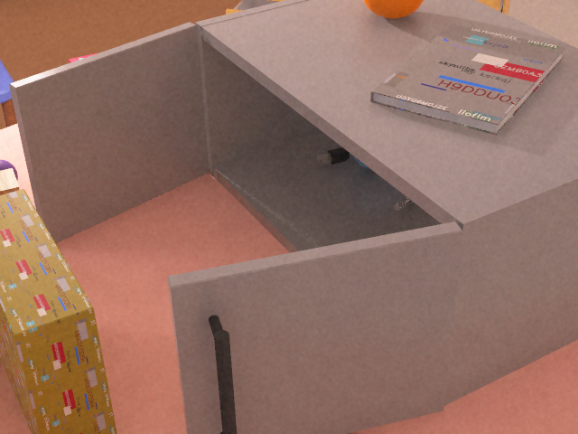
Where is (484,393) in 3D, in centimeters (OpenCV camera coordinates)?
(17.9, 16.1, 82.9)

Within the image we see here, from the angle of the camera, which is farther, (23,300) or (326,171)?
(326,171)

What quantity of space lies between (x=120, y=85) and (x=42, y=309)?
37.6cm

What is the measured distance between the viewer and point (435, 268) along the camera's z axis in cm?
71.0

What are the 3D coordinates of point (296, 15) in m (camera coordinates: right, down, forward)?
(0.009, -0.232, 1.048)

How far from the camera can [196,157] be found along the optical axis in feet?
3.673

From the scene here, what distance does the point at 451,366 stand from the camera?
0.791 metres

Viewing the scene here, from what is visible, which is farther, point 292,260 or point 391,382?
point 391,382

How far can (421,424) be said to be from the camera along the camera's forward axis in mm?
800

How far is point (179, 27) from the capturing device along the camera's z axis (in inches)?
40.44

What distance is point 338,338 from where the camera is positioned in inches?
28.43

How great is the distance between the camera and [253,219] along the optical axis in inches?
41.89

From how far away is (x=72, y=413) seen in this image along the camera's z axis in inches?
28.80

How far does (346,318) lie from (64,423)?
0.243m

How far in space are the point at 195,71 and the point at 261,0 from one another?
1.722 metres

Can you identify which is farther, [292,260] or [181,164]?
[181,164]

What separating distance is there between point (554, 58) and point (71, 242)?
1.840 ft

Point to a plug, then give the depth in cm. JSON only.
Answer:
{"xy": [334, 156], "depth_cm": 112.6}
